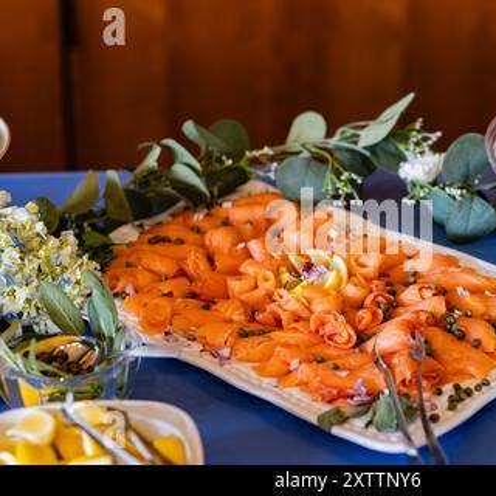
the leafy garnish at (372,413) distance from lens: 1.43 meters.
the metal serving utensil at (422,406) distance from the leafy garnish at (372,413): 0.05 meters.
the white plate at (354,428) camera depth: 1.43 meters.
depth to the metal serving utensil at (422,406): 1.41 meters.
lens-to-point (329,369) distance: 1.49 meters.
